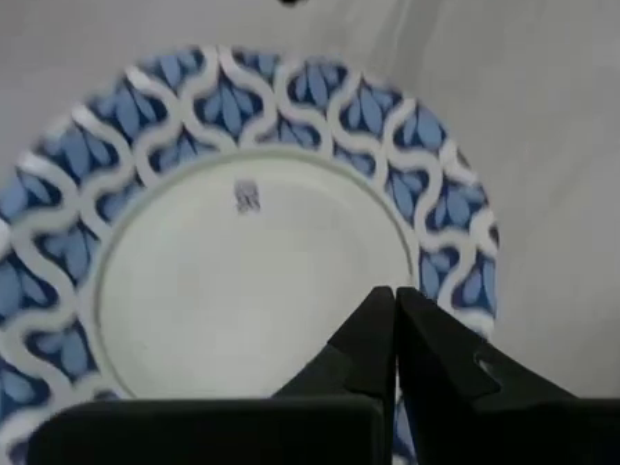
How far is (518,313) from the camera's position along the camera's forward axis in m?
0.191

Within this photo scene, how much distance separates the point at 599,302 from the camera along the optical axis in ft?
0.641

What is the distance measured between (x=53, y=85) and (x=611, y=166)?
1.022 feet

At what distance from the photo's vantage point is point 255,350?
167 mm

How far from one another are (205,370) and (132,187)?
8.7 centimetres

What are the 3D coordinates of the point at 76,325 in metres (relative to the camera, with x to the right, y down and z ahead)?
(-0.083, 0.034, 0.168)

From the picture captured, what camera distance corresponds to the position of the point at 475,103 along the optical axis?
0.850 ft

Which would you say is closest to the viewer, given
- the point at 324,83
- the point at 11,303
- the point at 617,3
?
the point at 11,303

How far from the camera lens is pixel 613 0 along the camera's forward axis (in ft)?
1.056

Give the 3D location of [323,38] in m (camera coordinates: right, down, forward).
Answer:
(0.009, -0.123, 0.282)

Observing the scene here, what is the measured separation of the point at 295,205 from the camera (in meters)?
0.199

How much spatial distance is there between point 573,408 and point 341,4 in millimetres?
315

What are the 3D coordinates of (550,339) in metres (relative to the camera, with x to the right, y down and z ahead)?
(0.104, 0.047, 0.185)

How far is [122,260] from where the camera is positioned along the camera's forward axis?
0.186 meters

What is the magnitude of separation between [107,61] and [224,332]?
183mm

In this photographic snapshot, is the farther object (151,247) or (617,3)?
(617,3)

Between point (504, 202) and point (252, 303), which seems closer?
point (252, 303)

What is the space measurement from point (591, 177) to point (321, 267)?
16.5cm

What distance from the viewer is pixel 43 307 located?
0.166 m

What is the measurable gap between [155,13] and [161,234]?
16.9 centimetres

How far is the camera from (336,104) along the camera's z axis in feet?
0.631

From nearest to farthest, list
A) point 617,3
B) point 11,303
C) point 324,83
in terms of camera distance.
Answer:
point 11,303
point 324,83
point 617,3

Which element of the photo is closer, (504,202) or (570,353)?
(570,353)
